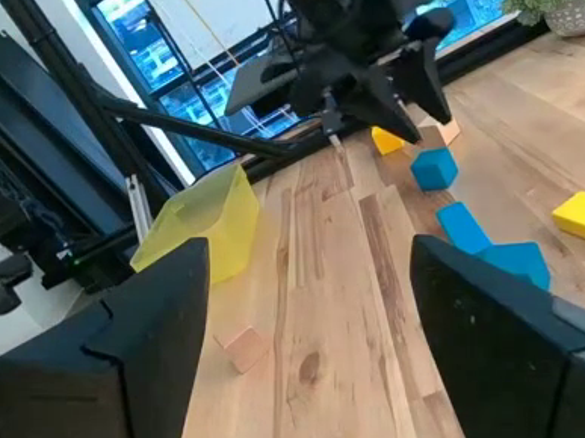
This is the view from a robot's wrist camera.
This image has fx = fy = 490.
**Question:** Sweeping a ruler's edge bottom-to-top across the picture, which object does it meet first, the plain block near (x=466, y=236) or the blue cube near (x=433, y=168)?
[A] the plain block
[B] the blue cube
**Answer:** A

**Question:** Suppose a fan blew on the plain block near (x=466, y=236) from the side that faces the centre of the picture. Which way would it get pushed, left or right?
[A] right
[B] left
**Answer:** A

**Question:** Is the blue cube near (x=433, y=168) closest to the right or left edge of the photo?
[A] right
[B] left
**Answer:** A

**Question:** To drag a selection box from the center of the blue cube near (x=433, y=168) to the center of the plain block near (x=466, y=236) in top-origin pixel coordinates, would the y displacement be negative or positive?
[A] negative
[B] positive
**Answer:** B

